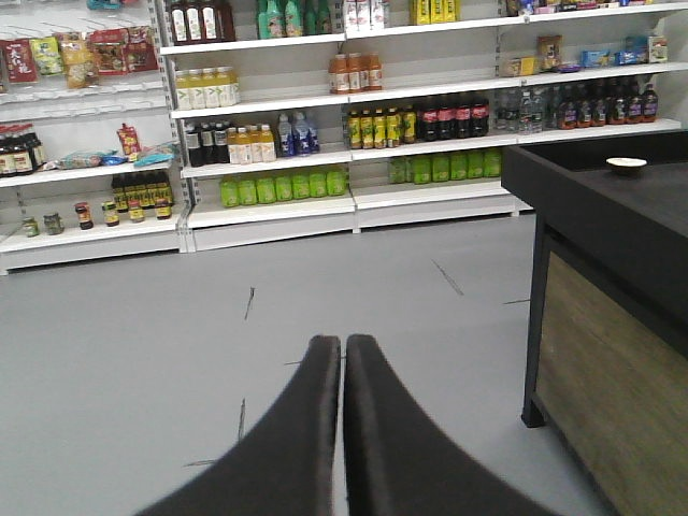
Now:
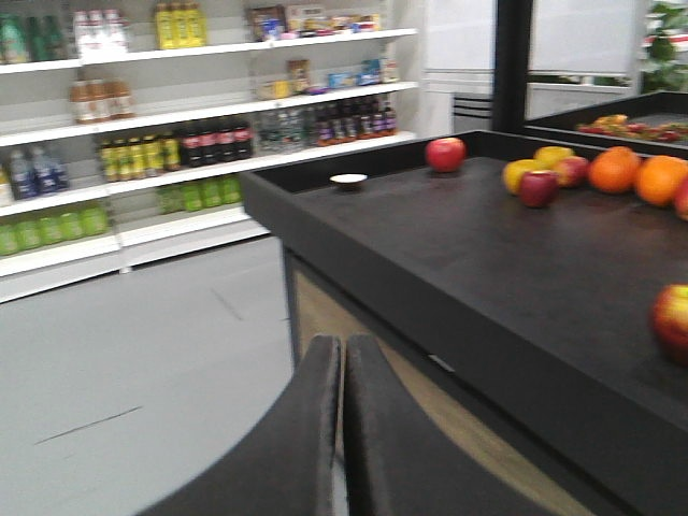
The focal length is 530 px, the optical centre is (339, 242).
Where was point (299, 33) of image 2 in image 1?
[558, 7]
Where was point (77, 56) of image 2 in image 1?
[342, 30]
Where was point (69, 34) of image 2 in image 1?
[336, 10]
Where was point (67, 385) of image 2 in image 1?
[307, 322]
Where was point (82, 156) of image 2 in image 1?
[332, 123]
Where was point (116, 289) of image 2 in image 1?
[348, 246]
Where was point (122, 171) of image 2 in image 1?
[364, 140]
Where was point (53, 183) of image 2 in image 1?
[307, 145]
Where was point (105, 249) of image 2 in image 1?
[343, 210]
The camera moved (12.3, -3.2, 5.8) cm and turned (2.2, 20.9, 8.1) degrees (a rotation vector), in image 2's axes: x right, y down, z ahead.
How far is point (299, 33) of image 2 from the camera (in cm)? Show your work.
Same point in image 1: (558, 7)
Lens distortion: small
Corrected for the turn = (558, 7) rotated by (-2.2, -20.9, -8.1) degrees = (322, 32)
Parallax in x = 322 − 299 = 23 px
Pixels from centre = 322 − 339 = -17 px
Depth = (focal length × move right − pixels from centre × move ahead) / parallax = (530 × 12.3 − (-17) × 5.8) / 23 = (6519 − (-98.6)) / 23 = 6617.6 / 23 = 287.7 cm
